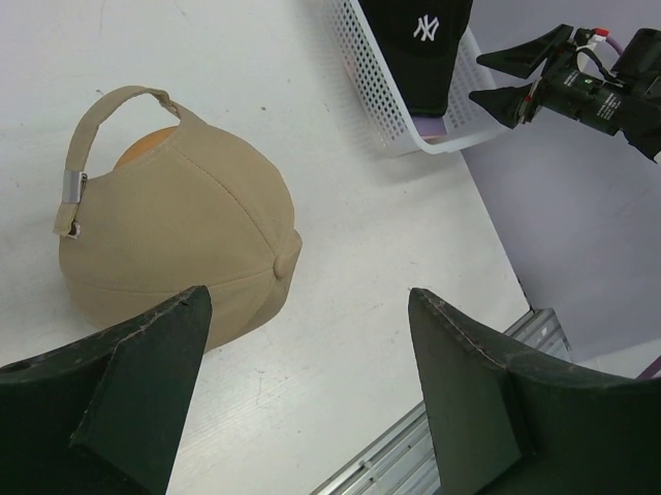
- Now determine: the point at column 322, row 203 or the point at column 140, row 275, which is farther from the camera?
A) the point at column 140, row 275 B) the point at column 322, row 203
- B) the point at column 322, row 203
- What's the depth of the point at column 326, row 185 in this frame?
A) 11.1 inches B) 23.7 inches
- B) 23.7 inches
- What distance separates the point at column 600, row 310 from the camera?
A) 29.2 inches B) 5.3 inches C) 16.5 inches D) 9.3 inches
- A) 29.2 inches
